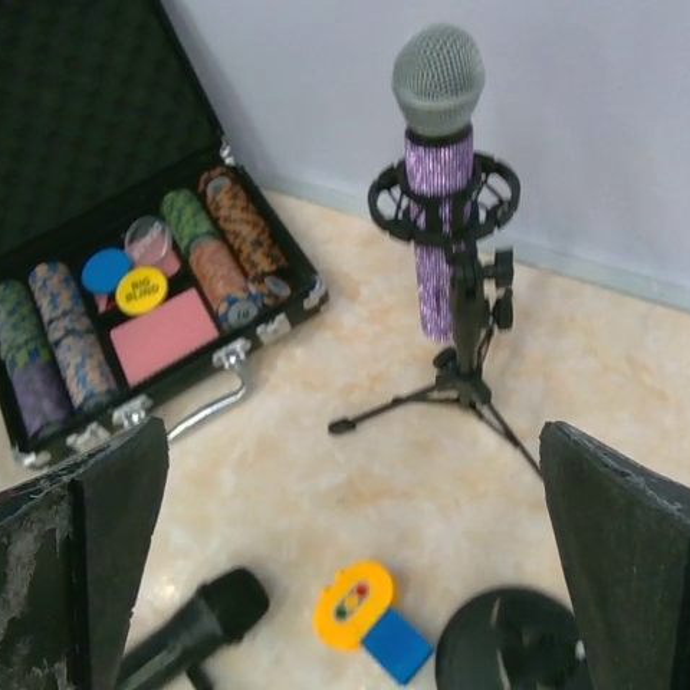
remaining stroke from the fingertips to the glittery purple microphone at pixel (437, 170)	23.9 centimetres.
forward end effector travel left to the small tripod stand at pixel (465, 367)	19.5 centimetres.
